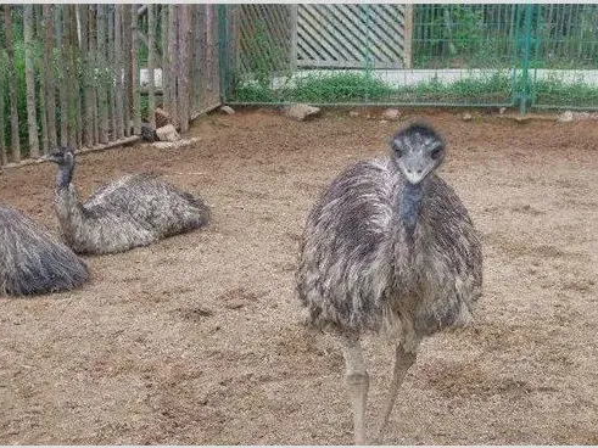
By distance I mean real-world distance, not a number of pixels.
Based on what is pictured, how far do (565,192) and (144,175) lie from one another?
3263 millimetres

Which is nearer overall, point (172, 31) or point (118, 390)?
point (118, 390)

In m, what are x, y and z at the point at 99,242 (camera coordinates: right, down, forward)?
(-1.19, 0.11, 5.22)

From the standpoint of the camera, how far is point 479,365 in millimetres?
3781

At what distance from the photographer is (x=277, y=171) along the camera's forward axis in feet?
24.7

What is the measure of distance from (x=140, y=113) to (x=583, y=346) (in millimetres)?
5453

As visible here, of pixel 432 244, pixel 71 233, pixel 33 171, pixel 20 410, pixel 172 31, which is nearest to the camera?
pixel 432 244

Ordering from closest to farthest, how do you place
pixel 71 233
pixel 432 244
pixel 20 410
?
pixel 432 244
pixel 20 410
pixel 71 233

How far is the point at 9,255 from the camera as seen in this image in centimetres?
444

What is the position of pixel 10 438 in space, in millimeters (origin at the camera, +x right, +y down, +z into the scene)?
(-1023, 762, 3116)

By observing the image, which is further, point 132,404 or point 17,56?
point 17,56

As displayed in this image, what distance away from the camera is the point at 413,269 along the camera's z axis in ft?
7.90

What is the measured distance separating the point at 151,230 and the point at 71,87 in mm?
2581

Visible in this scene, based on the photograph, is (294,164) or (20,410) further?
(294,164)

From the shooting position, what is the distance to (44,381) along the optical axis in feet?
11.6

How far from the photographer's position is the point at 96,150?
7884 mm

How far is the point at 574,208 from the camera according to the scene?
6.40 meters

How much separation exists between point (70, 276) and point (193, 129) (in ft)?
15.2

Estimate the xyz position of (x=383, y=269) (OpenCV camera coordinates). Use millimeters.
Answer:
(235, 128, 2473)

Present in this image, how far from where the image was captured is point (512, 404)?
3474 mm

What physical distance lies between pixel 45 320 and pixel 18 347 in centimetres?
33

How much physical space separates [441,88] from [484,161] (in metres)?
2.29

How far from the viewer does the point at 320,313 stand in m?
2.86
